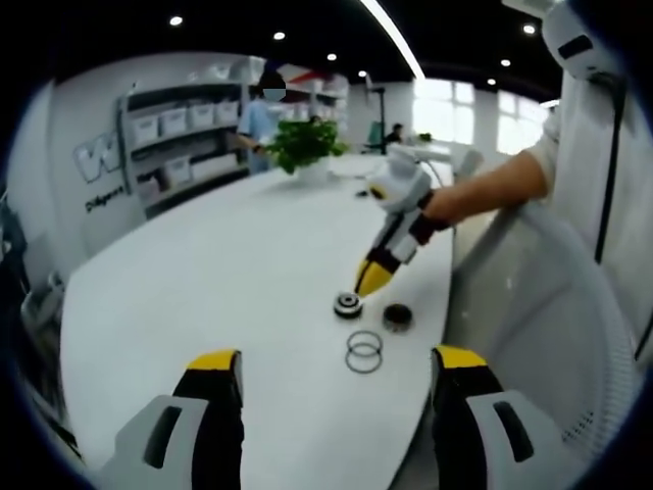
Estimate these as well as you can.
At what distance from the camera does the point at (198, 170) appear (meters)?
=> The point at (198, 170) lies at roughly 2.022 meters from the camera.
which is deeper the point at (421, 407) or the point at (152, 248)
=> In terms of distance to the camera, between the point at (421, 407) and the point at (152, 248) the larger belongs to the point at (152, 248).
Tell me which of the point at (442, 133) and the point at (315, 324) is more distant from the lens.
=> Looking at the point at (442, 133) and the point at (315, 324), the one further back is the point at (442, 133).
